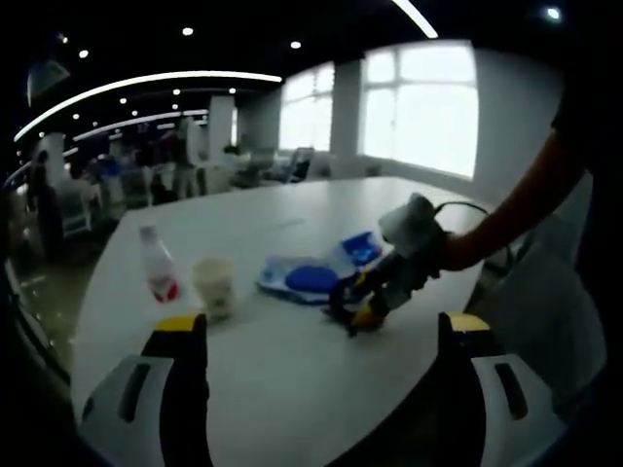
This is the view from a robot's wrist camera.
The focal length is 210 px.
(1) closer to camera: the point at [318, 83] or the table at pixel [293, 389]?
Solution: table at pixel [293, 389]
(2) Can you estimate how far the point at [389, 352] is from the table at pixel [293, 389]? Answer in cm. Just the number.
Solution: 14.5
(3) The point at [205, 307] — depth? Answer in cm. Just the number.
Solution: 28.2
(4) Is the gap between the camera and the point at [396, 199] smaller than 70 cm?
Solution: no
(5) Could you work out the distance between the point at [309, 92] and the point at [396, 199]? Answer in cm. Just the number.
Solution: 349.1
(6) From the camera's point of view, which is nearer: the point at [343, 233] or the point at [389, 352]?
Solution: point at [389, 352]
